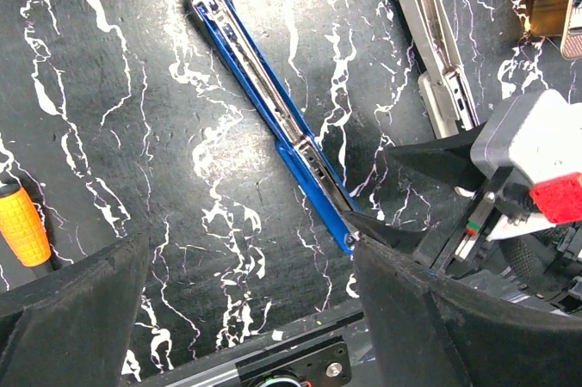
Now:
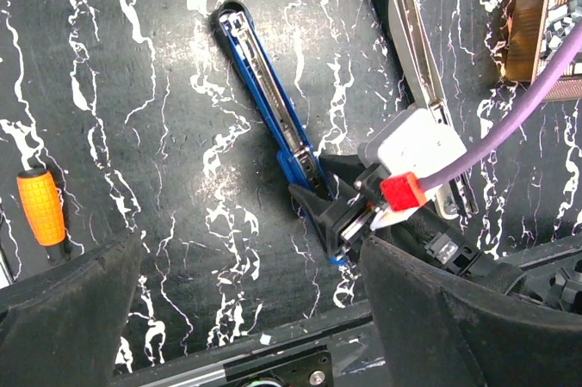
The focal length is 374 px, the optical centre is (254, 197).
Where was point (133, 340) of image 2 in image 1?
[138, 350]
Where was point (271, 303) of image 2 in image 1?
[280, 300]
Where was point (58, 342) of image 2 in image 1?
on the gripper
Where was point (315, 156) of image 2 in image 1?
[317, 142]
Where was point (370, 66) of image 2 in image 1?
[374, 34]
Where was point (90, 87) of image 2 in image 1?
[57, 88]
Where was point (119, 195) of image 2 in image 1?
[104, 204]
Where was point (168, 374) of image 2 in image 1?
[179, 377]
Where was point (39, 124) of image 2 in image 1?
[5, 135]
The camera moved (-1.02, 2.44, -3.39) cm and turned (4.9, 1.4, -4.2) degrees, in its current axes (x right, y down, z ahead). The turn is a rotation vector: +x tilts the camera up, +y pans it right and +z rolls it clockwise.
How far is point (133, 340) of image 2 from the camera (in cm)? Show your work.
Same point in image 1: (138, 350)
Lens distortion: small
With the camera's turn undone = (138, 350) rotated by (-4.9, -1.4, 4.2) degrees = (110, 380)
Disparity in y = 380 − 340 = 40 px
Pixels from centre = 380 − 197 = 183 px
Depth = (focal length × move down − pixels from centre × move ahead) / disparity = (374 × 2.44 − 183 × (-3.39)) / 40 = (912.56 − (-620.37)) / 40 = 1532.93 / 40 = 38.3 cm
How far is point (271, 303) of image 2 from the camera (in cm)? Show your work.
Same point in image 1: (280, 300)
Lens distortion: small
With the camera's turn undone = (280, 300) rotated by (-4.9, -1.4, 4.2) degrees = (262, 337)
Disparity in y = 337 − 303 = 34 px
Pixels from centre = 337 − 197 = 140 px
Depth = (focal length × move down − pixels from centre × move ahead) / disparity = (374 × 2.44 − 140 × (-3.39)) / 34 = (912.56 − (-474.6)) / 34 = 1387.16 / 34 = 40.8 cm
